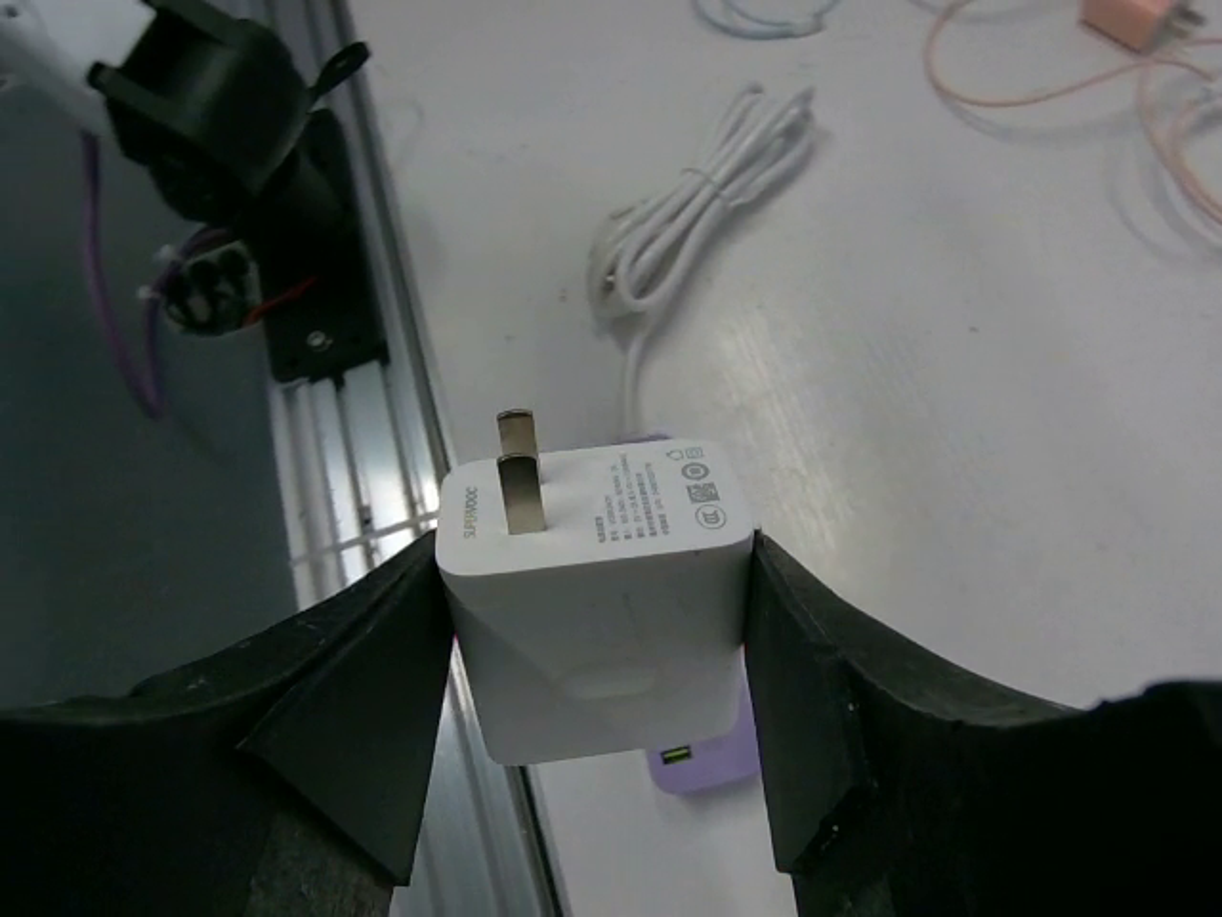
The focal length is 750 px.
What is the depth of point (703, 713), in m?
0.15
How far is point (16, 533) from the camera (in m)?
0.44
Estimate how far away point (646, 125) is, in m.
0.47
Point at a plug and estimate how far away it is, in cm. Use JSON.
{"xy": [596, 564], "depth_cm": 12.0}
